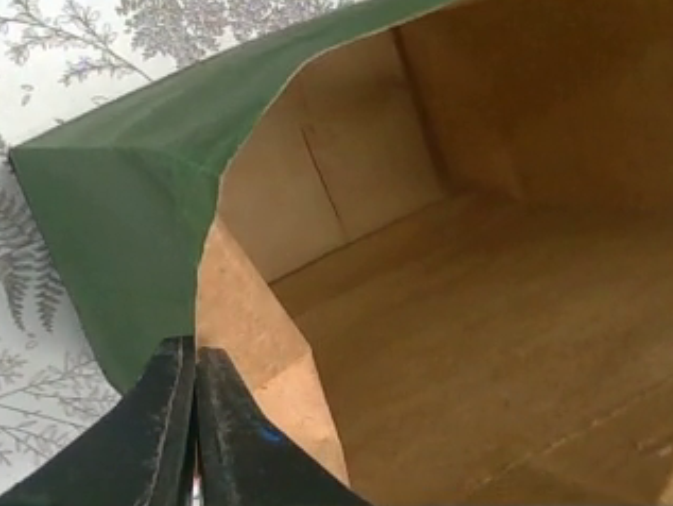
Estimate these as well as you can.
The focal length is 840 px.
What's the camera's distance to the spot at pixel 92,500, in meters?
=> 0.075 m
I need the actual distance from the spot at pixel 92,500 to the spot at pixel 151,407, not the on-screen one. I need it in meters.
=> 0.030 m
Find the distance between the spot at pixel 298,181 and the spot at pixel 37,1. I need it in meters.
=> 0.145 m
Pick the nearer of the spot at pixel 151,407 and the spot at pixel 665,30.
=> the spot at pixel 151,407
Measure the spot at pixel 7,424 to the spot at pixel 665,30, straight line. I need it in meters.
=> 0.303 m
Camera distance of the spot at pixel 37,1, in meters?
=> 0.357 m
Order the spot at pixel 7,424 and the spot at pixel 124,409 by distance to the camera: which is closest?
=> the spot at pixel 124,409
